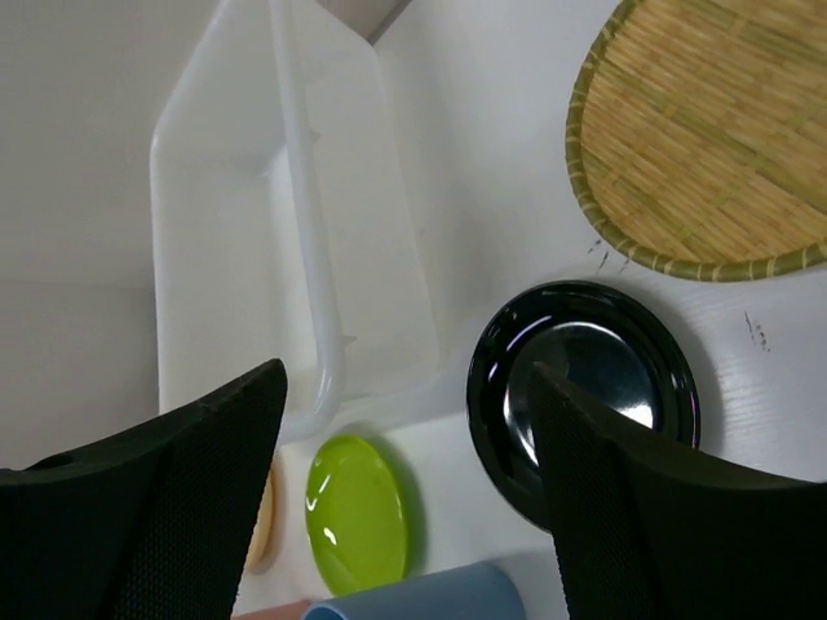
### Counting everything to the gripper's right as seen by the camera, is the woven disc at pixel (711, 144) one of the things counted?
yes

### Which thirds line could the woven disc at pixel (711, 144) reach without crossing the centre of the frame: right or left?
right

